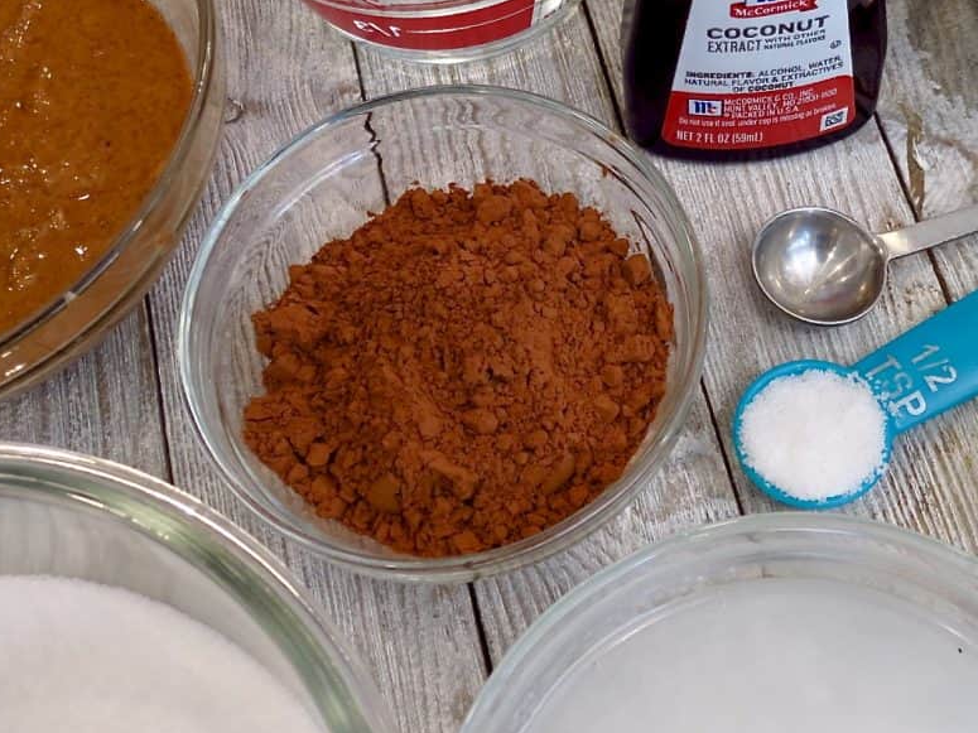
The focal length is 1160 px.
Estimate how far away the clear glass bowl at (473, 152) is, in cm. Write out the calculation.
Endpoints: (175, 333), (706, 333)
Actual span: about 9.8 cm
Span in pixels = 706 - 175 = 531 px
Distance from the camera = focal length * actual span / span in pixels = 1160 * 9.8 / 531 = 21.4 cm
